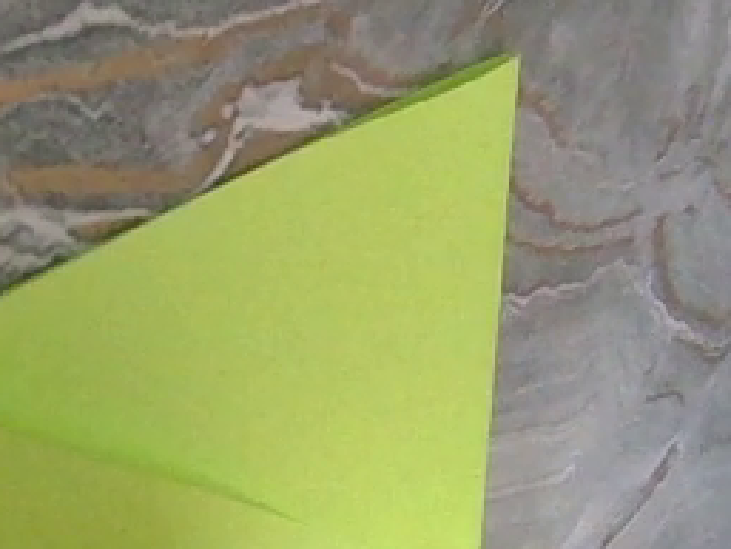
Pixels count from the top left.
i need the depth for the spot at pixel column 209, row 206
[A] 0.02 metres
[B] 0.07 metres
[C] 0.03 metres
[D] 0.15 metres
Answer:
[B]
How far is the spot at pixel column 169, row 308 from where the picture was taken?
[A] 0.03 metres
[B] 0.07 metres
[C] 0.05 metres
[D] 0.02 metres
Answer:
[B]
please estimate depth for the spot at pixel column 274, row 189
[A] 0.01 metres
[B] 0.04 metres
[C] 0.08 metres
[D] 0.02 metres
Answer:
[C]
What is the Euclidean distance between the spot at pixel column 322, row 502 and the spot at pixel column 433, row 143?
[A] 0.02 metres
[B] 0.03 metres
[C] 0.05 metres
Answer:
[B]
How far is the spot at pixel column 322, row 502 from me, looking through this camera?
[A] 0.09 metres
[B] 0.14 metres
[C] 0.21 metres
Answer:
[A]
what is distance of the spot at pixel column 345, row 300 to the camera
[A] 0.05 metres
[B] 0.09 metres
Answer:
[B]
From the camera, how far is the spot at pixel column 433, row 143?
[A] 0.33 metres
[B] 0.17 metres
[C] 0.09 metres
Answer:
[C]
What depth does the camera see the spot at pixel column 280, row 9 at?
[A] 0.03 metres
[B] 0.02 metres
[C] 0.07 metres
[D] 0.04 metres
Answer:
[C]
